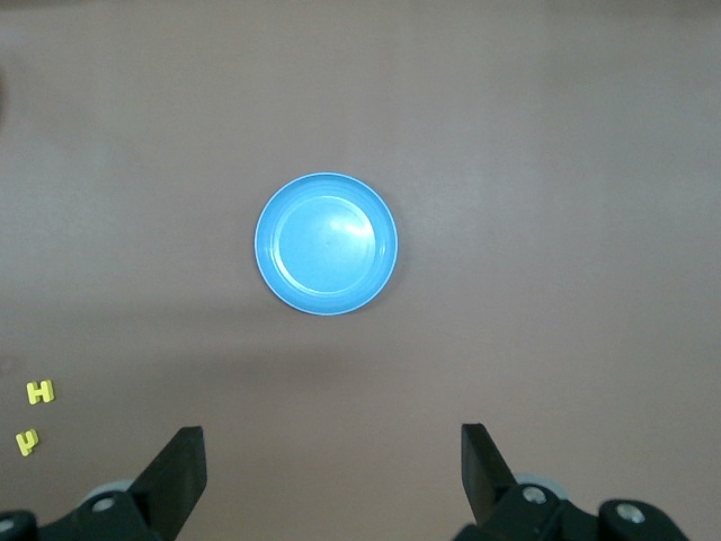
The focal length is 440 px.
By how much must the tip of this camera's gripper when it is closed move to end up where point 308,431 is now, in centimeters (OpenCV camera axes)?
(-7.0, 17.4, 47.6)

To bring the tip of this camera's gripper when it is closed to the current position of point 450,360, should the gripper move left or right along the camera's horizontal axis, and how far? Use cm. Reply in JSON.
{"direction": "right", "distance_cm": 13.8}

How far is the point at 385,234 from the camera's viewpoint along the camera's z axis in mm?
615

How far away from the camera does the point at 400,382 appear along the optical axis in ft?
2.09

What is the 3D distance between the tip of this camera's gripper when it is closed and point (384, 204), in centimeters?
46.6

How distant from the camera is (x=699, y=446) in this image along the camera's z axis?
2.111ft

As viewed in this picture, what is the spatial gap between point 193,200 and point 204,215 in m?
0.03

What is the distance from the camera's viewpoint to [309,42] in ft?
2.02

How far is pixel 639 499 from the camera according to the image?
64.7 centimetres

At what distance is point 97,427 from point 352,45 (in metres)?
0.67

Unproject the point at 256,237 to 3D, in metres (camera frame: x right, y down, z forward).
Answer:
(-0.147, -0.048, 0.603)

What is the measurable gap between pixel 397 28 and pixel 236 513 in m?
0.74

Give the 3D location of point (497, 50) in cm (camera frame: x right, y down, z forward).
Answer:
(19.1, -31.6, 61.5)

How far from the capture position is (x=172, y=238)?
2.057ft

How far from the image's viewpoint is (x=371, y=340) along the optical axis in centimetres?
63.5

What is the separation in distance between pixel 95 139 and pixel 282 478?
56.4cm

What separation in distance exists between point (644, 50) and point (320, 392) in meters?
0.68

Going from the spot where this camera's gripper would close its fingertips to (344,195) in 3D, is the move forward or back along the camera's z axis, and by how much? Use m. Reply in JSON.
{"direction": "forward", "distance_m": 0.454}

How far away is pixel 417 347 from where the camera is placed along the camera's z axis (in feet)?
2.08

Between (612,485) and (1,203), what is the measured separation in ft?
3.24

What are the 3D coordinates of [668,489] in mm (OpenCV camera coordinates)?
(457, 325, 646)

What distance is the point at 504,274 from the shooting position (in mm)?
631
